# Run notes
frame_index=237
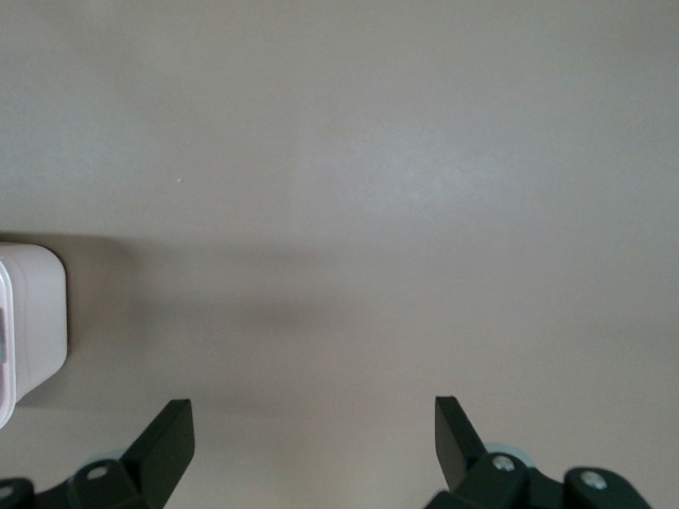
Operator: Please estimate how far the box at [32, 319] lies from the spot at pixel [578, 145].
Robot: 0.738 m
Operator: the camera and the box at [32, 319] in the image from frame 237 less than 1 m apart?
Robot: Yep
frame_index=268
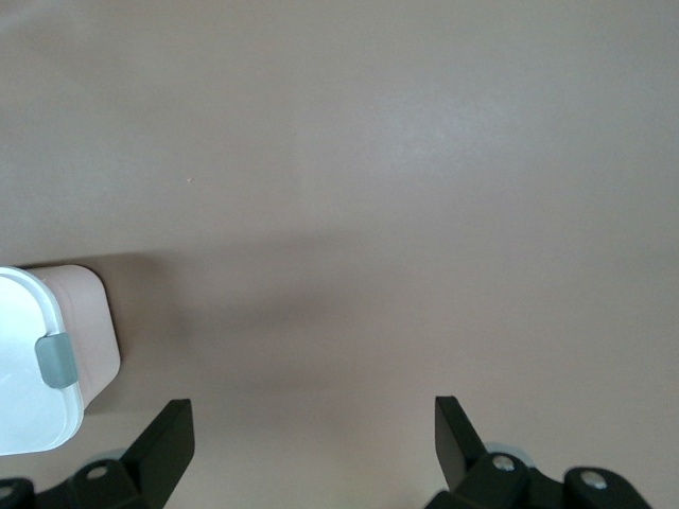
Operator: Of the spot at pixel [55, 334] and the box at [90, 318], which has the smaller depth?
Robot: The spot at pixel [55, 334]
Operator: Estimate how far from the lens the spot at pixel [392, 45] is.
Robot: 0.538 m
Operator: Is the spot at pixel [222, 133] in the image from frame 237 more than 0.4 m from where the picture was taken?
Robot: Yep
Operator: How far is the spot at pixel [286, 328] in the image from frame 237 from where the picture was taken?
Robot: 0.593 m
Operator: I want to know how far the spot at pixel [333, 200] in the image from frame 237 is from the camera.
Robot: 0.569 m
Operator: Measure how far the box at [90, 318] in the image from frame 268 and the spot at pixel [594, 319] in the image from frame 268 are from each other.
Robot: 0.713 m
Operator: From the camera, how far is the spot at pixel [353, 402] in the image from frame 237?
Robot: 0.606 m
